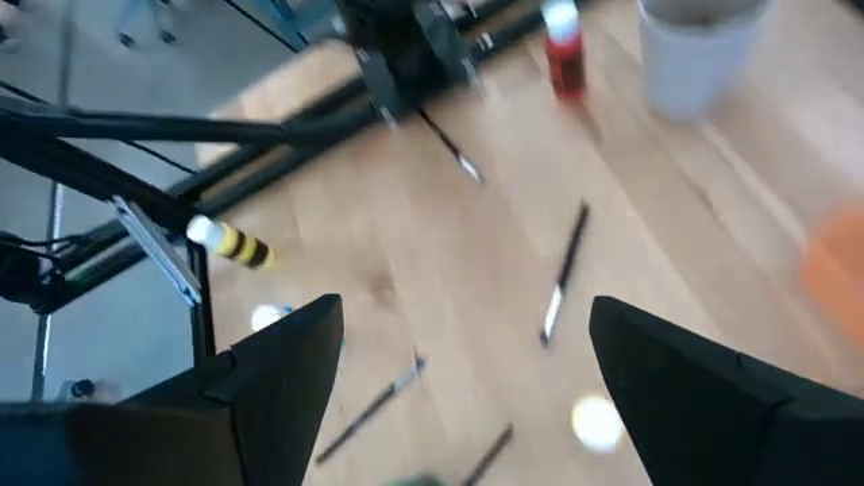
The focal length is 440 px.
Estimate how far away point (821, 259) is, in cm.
32.5
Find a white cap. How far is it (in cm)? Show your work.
Pixel: (564, 26)
Edges: (544, 22), (579, 19)
Apparent size = √((579 − 544)² + (22 − 19)²) = 35 px
Actual size ≈ 2.9 cm
Distance from the camera = focal length × actual size ÷ apparent size = 440 × 2.9 ÷ 35 = 36.5 cm
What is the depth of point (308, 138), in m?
0.521
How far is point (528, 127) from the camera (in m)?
0.458
